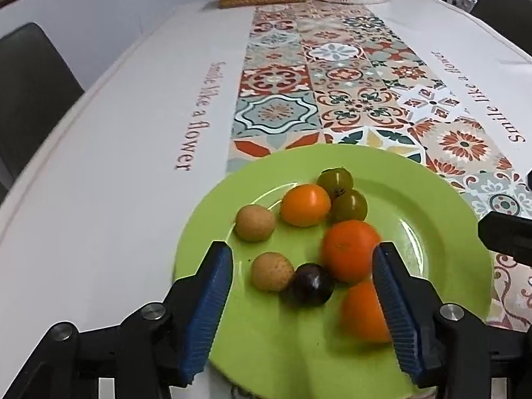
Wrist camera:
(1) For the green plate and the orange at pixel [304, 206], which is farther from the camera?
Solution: The orange
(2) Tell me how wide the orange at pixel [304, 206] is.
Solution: 36 mm
